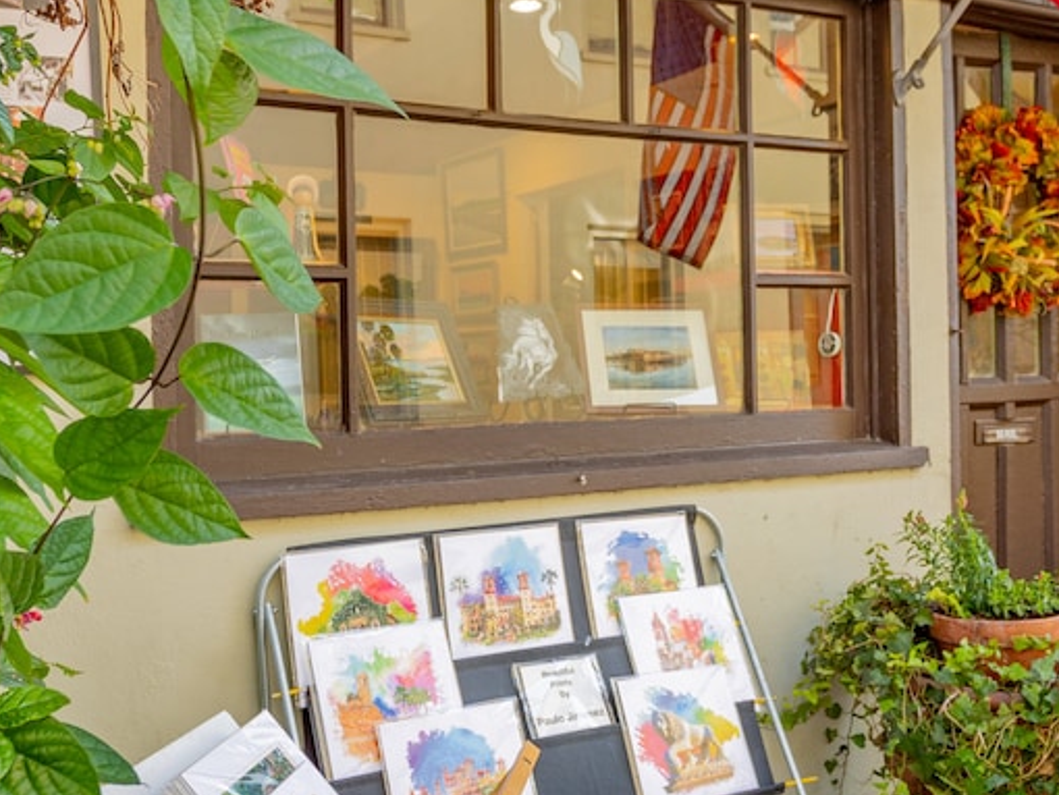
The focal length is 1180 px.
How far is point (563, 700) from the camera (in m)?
2.963
